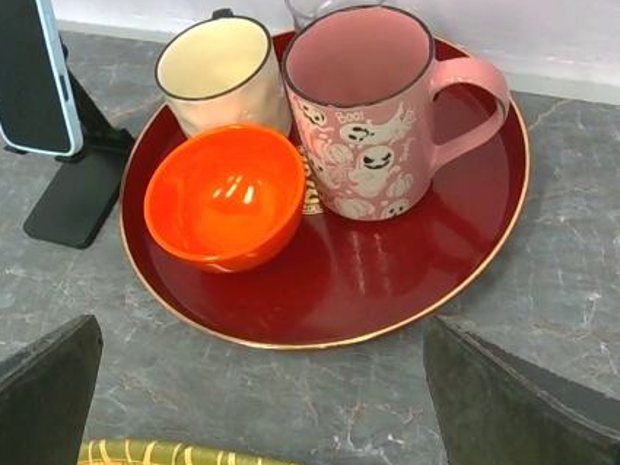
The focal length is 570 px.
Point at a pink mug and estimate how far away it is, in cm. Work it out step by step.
Location: (363, 72)
Opposite edges: (312, 24), (438, 169)
Apparent size = √((438 − 312)² + (169 − 24)²) = 192 px
Real size ≈ 12.4 cm
Depth = focal length × real size / apparent size = 570 × 12.4 / 192 = 36.8 cm
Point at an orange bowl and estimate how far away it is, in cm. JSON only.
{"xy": [223, 198], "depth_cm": 40.8}
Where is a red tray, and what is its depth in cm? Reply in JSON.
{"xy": [350, 280], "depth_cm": 38.3}
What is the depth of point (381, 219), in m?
0.394
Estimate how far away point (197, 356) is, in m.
0.388
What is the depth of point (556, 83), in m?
0.449
